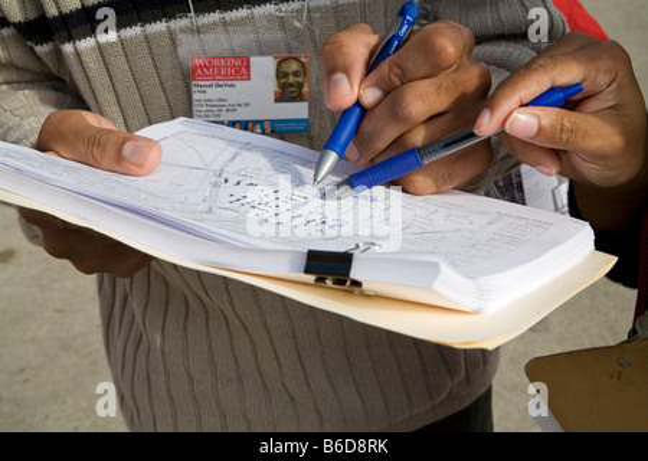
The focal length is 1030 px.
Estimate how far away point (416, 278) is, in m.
0.505
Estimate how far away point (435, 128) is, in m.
0.633
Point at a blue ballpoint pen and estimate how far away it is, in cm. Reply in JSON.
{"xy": [437, 147], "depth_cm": 61.7}
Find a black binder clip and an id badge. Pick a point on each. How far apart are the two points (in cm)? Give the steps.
Black binder clip: pixel (336, 268), depth ≈ 51.8 cm
Id badge: pixel (252, 92), depth ≈ 71.7 cm
Offset across the image ≈ 12.7 cm
Depth offset = 71.7 - 51.8 = 19.9 cm
Total distance = √(offset across the image² + depth offset²) = √(12.7² + 19.9²) = 23.6 cm
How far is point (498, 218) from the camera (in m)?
0.601
